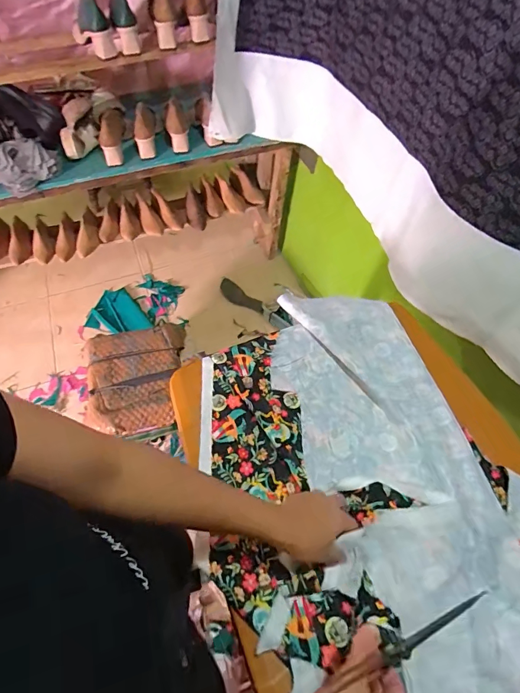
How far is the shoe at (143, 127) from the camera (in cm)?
113.9
